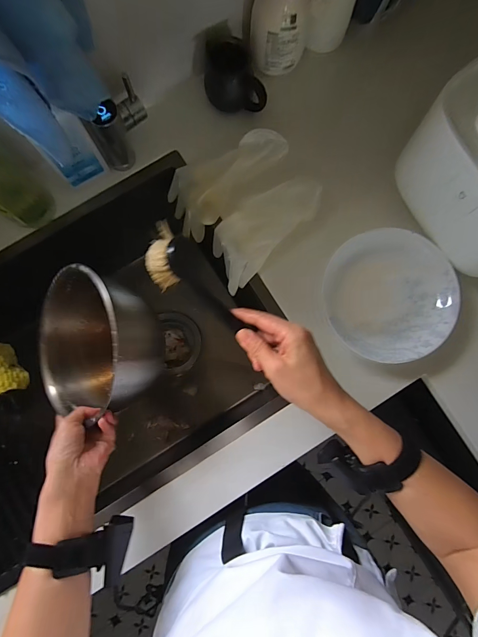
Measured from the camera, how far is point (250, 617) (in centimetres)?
23.7

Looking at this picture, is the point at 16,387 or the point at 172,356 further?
the point at 172,356

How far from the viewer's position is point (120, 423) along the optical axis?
66.4 centimetres

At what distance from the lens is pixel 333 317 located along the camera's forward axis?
47.0 centimetres

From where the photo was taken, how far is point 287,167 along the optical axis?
526 mm

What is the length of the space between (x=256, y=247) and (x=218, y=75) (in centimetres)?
26.1

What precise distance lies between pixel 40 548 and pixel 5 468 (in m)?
0.20

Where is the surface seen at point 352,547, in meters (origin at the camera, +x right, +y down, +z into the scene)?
(0.155, 0.314, 0.395)

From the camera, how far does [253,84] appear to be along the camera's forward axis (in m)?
0.52

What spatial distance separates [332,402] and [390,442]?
69 mm

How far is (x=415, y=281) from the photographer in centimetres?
49.8

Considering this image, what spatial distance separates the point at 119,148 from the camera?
1.718 feet

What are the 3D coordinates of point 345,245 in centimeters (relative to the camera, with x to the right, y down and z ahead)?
(15.9, -10.4, 48.3)

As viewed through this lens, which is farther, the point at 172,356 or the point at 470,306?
the point at 172,356

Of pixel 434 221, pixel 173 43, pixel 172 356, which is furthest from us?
pixel 172 356

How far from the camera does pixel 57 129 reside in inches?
12.87

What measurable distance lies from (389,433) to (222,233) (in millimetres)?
373

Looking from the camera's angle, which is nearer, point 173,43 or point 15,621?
point 15,621

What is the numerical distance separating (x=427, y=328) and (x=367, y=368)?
10.9cm

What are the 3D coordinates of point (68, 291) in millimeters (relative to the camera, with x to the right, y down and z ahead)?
(-251, -36, 474)

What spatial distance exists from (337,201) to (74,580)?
1.956ft

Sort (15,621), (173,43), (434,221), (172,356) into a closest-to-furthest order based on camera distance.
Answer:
(15,621) → (434,221) → (173,43) → (172,356)

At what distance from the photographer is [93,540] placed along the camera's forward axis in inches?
13.26
